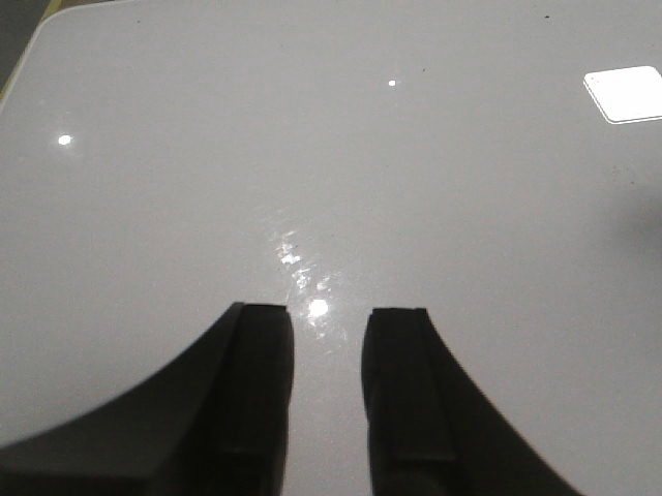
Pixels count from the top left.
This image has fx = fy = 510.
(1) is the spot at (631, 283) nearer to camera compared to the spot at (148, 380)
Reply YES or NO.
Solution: NO
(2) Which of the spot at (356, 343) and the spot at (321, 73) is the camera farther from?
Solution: The spot at (321, 73) is the more distant one.
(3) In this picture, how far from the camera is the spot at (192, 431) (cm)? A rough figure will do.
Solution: Close to 7 cm.
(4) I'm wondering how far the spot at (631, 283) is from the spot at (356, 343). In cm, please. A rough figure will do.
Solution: Around 20 cm.
